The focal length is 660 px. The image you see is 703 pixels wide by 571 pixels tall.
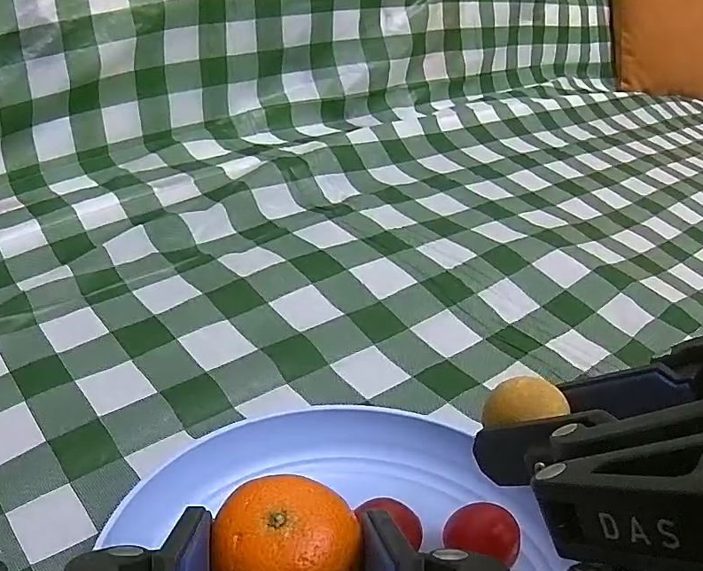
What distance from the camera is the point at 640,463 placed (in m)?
0.12

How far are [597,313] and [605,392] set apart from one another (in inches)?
9.89

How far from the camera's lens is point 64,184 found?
49.6 centimetres

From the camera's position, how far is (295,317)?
0.39 metres

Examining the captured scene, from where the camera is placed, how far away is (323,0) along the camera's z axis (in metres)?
0.62

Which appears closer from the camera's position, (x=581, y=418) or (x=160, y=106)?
(x=581, y=418)

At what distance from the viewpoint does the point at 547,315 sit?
42.5cm

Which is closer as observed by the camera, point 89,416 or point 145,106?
point 89,416

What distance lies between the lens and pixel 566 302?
43.8 centimetres

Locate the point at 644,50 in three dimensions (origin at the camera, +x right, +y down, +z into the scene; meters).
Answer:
(0.482, -0.395, 0.963)

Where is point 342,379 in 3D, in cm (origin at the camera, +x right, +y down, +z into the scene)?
(-0.5, 5.0, 35.3)

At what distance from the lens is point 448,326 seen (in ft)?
1.32

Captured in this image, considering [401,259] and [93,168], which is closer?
[401,259]

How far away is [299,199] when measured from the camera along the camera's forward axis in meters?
0.51

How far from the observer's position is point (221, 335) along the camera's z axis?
36.6 centimetres

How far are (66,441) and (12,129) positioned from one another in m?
0.31

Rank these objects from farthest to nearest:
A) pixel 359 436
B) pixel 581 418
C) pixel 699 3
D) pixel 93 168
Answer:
pixel 699 3 > pixel 93 168 > pixel 359 436 > pixel 581 418

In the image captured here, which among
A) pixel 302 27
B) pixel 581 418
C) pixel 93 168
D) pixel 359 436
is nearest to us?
pixel 581 418

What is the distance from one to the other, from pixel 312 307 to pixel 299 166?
0.585 ft

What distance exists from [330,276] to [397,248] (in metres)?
0.06

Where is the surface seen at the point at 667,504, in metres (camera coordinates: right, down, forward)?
(0.054, 0.035, 0.098)

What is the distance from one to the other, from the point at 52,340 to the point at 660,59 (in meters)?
1.02

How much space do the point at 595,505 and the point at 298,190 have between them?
42.8cm
